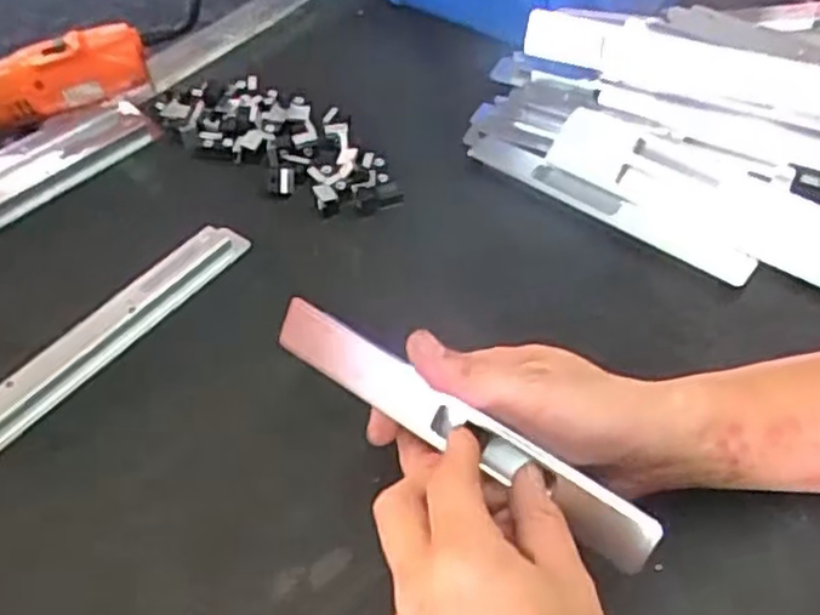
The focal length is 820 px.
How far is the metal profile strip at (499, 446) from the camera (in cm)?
38.6
